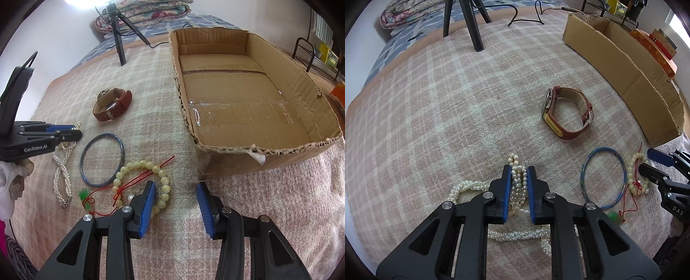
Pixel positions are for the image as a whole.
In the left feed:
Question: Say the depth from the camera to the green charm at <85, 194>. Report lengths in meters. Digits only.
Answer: 0.125

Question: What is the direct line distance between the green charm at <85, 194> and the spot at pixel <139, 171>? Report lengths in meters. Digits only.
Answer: 0.077

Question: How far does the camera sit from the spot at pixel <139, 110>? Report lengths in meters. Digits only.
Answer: 0.168

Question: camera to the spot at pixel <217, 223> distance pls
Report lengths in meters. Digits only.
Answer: 0.065

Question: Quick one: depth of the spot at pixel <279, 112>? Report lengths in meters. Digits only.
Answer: 0.126

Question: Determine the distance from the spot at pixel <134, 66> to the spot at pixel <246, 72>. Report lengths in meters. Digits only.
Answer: 0.231

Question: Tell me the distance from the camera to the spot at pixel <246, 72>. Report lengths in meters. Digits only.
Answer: 0.172

